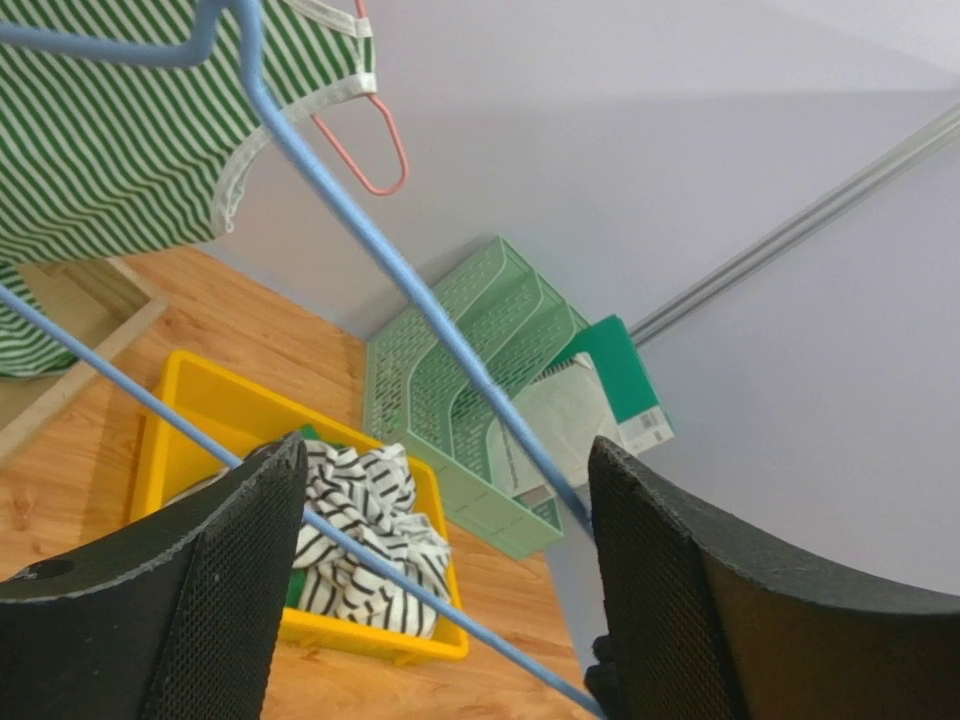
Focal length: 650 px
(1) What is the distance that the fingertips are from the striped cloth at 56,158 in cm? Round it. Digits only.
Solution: 42
